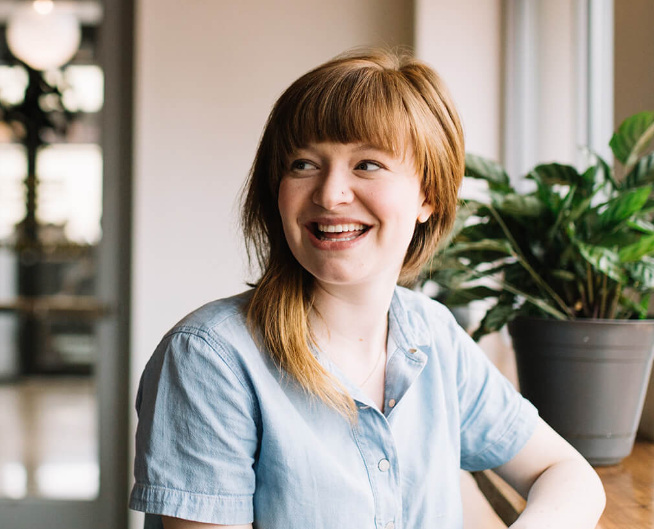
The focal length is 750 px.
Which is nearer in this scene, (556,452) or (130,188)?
(556,452)

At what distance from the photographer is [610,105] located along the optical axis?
204cm

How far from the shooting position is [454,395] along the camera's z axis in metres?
1.09

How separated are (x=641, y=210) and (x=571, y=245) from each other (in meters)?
0.12

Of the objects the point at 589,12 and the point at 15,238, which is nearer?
the point at 589,12

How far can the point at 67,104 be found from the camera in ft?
10.5

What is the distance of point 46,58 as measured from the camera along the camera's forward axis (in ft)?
10.5

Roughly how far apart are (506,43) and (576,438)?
6.25ft

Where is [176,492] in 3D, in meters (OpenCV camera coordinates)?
(-0.17, 0.26, 0.87)

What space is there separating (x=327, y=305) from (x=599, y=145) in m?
1.30

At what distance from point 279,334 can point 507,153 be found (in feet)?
6.70

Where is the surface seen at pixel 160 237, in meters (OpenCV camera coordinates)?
(-0.68, -0.11, 3.04)

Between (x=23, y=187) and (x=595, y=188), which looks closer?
(x=595, y=188)

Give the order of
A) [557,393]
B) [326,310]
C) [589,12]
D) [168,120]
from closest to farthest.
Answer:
[326,310] → [557,393] → [589,12] → [168,120]

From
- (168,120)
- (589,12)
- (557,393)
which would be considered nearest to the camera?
(557,393)

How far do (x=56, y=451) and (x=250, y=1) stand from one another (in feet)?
6.87

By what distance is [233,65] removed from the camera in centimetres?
302

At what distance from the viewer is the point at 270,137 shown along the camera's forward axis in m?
0.99

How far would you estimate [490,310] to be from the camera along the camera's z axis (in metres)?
1.32

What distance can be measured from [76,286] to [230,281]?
2.31ft

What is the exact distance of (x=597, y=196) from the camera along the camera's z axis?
1825 millimetres

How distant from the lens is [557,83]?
2.54 meters

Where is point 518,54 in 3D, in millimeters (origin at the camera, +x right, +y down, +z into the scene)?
(713, -784, 2789)
